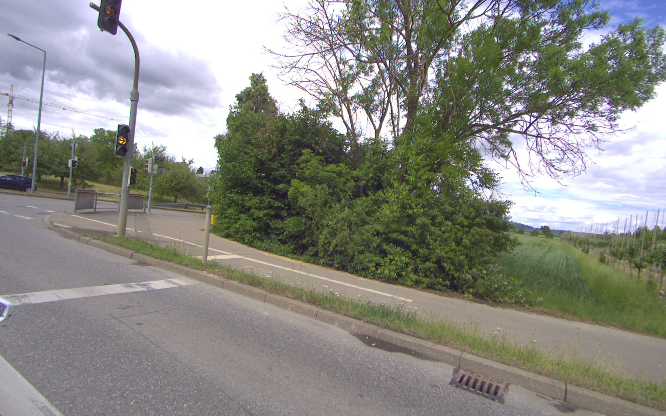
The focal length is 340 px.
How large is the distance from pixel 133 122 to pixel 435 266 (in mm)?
9452

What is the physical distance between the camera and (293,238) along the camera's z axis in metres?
12.6

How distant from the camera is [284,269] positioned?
30.9 ft

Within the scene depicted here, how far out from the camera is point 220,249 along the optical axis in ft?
37.1

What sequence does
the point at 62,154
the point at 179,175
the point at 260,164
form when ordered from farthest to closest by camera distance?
the point at 179,175 → the point at 62,154 → the point at 260,164

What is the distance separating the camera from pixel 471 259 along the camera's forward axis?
33.3 ft

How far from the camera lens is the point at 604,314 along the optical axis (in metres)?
9.39

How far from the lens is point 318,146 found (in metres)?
13.4

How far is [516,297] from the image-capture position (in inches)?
385

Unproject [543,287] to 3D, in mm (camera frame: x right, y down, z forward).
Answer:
(7173, 2321, 11732)

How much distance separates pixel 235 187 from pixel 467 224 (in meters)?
9.80

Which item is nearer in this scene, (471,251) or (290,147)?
(471,251)

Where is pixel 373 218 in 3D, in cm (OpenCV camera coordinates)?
(125, 4, 1109)

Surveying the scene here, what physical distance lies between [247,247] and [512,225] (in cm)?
920

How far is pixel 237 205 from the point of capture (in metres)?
14.5

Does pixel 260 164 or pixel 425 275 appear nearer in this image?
pixel 425 275

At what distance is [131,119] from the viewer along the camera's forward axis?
31.4ft

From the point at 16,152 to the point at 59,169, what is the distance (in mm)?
4477

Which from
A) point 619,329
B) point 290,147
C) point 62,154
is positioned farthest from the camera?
point 62,154

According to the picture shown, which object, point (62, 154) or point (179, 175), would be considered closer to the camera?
point (62, 154)

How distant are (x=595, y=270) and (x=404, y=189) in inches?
591

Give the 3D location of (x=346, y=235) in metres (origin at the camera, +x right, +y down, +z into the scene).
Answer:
(0.37, 0.52, 10.32)

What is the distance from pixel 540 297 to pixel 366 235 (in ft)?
17.2
